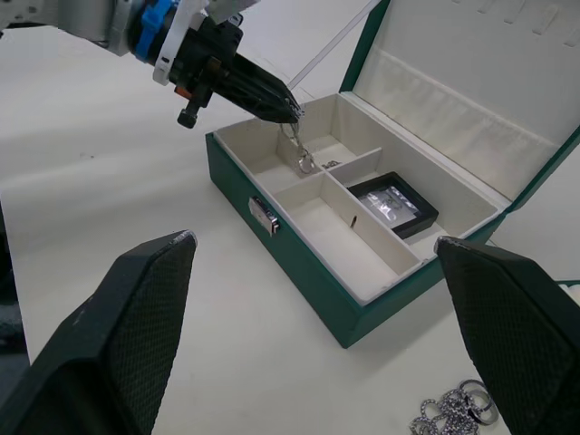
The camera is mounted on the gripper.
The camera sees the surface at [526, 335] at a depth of 6.7 cm.
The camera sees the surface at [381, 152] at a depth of 37.9 cm.
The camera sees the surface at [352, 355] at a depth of 26.1 cm.
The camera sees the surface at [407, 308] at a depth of 28.9 cm.
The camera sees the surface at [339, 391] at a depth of 24.1 cm.
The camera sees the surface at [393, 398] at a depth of 24.0 cm.
